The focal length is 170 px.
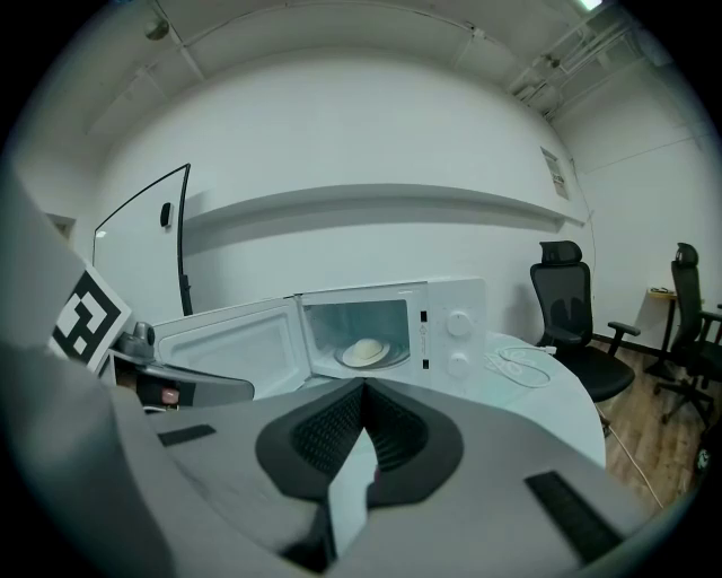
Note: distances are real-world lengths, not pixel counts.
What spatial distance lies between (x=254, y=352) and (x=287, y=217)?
78.9cm

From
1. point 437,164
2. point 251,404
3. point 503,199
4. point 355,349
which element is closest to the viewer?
point 251,404

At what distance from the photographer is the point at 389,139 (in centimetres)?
74.3

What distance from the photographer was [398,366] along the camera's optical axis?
398 millimetres

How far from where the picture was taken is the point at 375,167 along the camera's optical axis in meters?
0.744

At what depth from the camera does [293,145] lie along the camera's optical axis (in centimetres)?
68.4

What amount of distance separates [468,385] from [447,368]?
0.058 meters

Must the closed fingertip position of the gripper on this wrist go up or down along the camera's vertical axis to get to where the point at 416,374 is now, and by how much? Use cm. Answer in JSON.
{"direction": "down", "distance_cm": 12.3}

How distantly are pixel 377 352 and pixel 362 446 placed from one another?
0.814 ft

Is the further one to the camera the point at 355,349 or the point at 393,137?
the point at 393,137

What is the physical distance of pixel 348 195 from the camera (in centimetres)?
84.0

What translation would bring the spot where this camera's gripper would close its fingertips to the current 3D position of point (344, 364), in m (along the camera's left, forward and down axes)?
(0.046, 0.334, 0.143)

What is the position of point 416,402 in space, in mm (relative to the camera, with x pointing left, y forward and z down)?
(-24, 68, 50)

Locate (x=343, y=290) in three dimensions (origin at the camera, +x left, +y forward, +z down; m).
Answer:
(0.046, 0.379, -0.003)

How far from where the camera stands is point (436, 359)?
0.284 m

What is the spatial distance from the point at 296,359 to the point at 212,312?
0.243 meters

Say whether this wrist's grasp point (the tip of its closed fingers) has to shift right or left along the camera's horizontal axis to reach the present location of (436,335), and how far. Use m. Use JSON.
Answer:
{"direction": "right", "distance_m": 0.133}

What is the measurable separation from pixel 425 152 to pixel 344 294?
38.04 inches

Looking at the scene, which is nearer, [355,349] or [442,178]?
[355,349]

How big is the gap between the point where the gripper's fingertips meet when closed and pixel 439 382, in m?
0.261

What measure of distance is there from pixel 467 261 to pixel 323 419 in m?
1.179

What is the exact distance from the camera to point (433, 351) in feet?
0.935

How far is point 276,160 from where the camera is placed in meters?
0.680

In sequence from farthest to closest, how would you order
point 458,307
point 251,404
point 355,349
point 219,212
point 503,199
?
point 503,199, point 219,212, point 355,349, point 458,307, point 251,404

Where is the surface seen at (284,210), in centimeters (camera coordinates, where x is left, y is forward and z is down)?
(44.4, 85.2, -45.8)

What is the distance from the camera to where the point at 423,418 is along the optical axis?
55 millimetres
